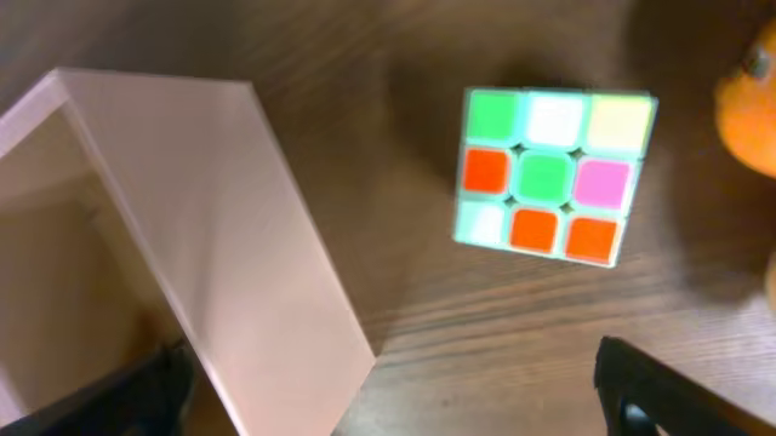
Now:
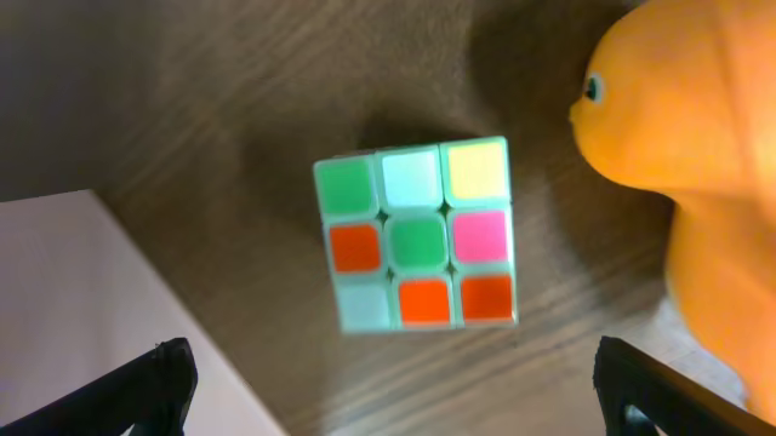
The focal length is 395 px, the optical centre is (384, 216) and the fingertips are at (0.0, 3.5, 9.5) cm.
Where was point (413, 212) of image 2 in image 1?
[548, 150]
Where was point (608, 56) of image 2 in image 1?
out of view
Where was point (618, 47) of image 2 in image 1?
out of view
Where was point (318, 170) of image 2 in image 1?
[470, 95]
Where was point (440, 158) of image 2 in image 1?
[589, 105]
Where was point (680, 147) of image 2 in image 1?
out of view
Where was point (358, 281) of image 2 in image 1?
[480, 199]
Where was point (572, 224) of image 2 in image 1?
[684, 203]
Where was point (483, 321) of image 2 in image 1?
[581, 258]
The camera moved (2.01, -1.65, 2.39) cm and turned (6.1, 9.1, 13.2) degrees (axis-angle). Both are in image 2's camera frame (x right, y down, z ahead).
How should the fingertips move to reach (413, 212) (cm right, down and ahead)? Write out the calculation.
In image 1: (548, 150)
Lens distortion: small
Without the rotation = (548, 150) rotated by (-6.1, -9.1, -13.2) degrees = (464, 168)
Shift in x = 464 - 413 = 51 px
Pixels from centre = 464 - 384 = 80 px
Depth = (focal length * move right - pixels from centre * move ahead) / shift = (395 * 2.01 - 80 * 2.39) / 51 = (793.95 - 191.2) / 51 = 602.75 / 51 = 11.8 cm
Right of the camera = (x - centre x) * depth / focal length = (413 - 384) * 11.8 / 395 = 0.9 cm
Down from the camera = (y - centre y) * depth / focal length = (212 - 216) * 11.8 / 395 = -0.1 cm
Offset = (right, down, depth) - fingertips = (0.9, -0.1, 11.8) - (0.0, 3.5, 9.5) = (0.9, -3.6, 2.3) cm
If I closed now, would that point be between the fingertips? no
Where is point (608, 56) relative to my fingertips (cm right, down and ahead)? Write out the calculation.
In image 1: out of view, so can't triangulate
Depth ~ 11.6 cm
Right of the camera = (x - centre x) * depth / focal length = (608 - 384) * 11.6 / 395 = 6.6 cm
Down from the camera = (y - centre y) * depth / focal length = (56 - 216) * 11.6 / 395 = -4.7 cm
Offset = (right, down, depth) - fingertips = (6.6, -4.7, 11.6) - (0.0, 3.5, 9.5) = (6.6, -8.2, 2.1) cm
If I closed now, would that point be between the fingertips? no
